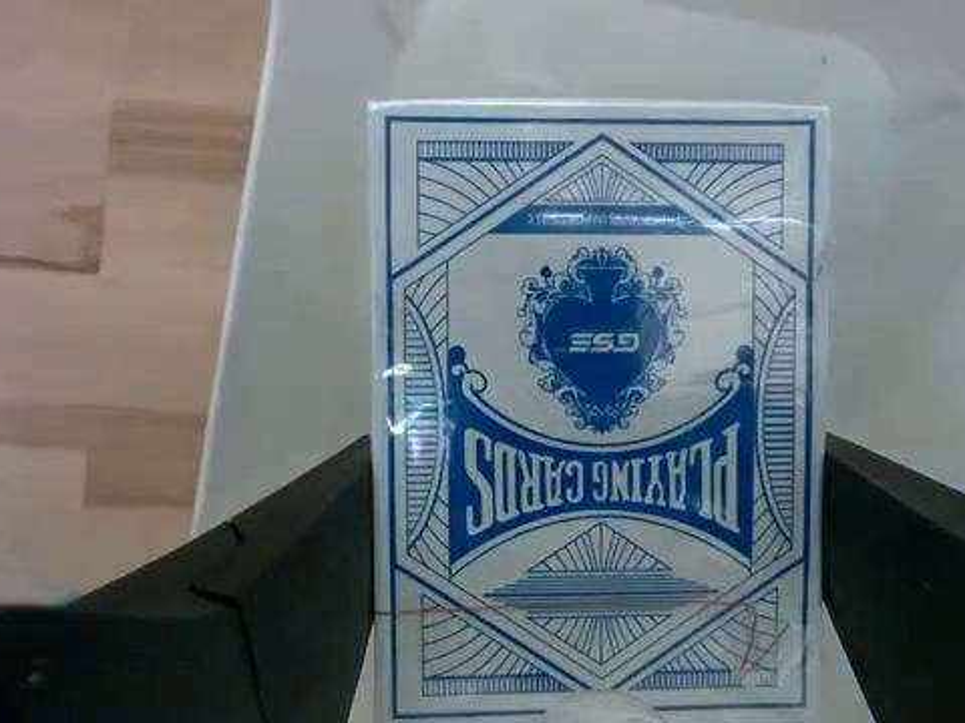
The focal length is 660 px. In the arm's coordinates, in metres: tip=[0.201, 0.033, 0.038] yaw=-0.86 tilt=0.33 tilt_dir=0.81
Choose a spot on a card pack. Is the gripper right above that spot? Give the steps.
Card pack: pixel (604, 390)
Going straight down, the gripper lands at: (607, 470)
Error right in the image ≈ -0.001 m
Error up in the image ≈ 0.014 m
Image right, in the arm's axes = (cos(yaw), sin(yaw)) = (cos(-0.86), sin(-0.86)) = (0.652, -0.758)
Image up, in the arm's axes = (-sin(yaw), cos(yaw)) = (0.758, 0.652)
Move = error right × image right + error up × image up = -0.001 × (0.652, -0.758) + 0.014 × (0.758, 0.652) = (0.010, 0.010) m
New position = tip + move = (0.201, 0.033) + (0.010, 0.010) = (0.211, 0.043) m
Length of the move = √(0.010² + 0.010²) = 0.014 m
Lined up (within 0.02 m)? 0.014 < 0.02, so yes
